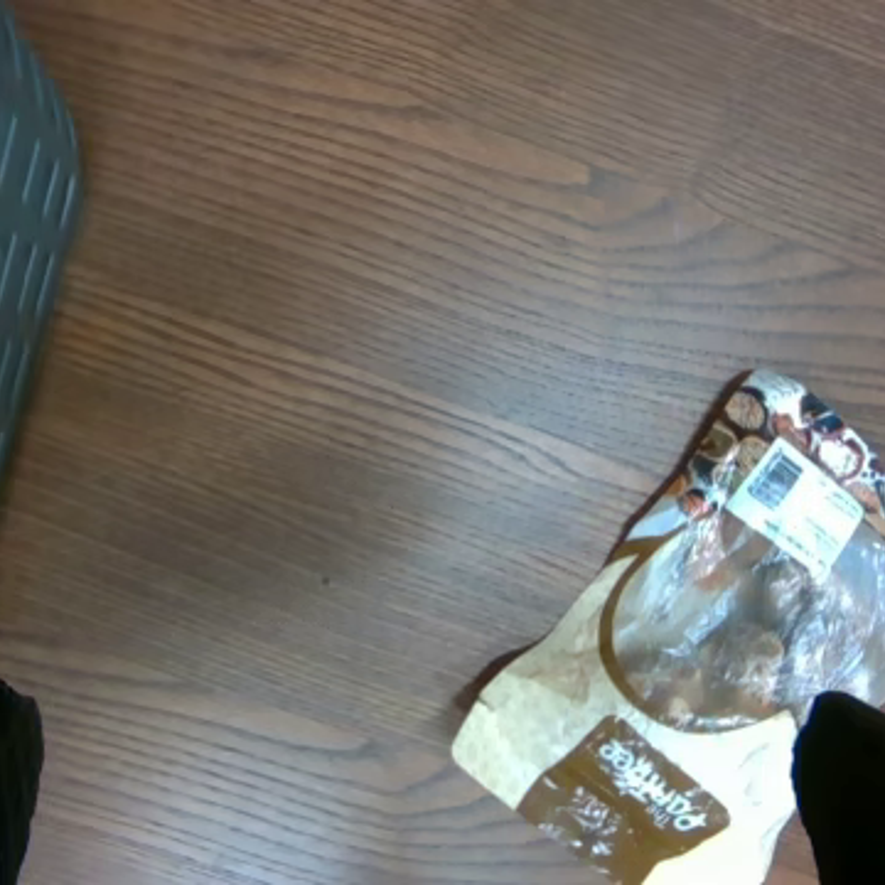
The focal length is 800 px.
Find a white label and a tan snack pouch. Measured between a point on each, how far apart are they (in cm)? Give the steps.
White label: pixel (792, 502), depth: about 34.8 cm
Tan snack pouch: pixel (797, 586), depth: about 34.4 cm
Offset across the image: about 3.6 cm
Depth offset = 34.8 - 34.4 = 0.4 cm
Total distance = sqrt(offset across the image^2 + depth offset^2) = sqrt(3.6^2 + 0.4^2) = 3.6 cm
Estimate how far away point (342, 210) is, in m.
0.36
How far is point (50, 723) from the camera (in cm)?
37.3
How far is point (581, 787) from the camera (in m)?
0.35
